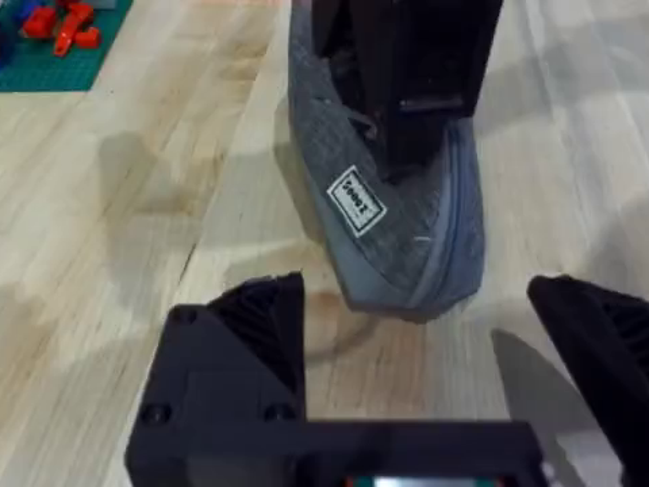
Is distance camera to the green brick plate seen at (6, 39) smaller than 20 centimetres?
No.
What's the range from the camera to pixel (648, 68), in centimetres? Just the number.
40.2
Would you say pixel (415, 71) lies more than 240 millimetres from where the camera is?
No.
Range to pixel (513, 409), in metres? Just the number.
0.230
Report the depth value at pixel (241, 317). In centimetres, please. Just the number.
15.8
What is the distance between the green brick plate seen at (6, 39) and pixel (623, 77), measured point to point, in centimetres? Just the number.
50.3
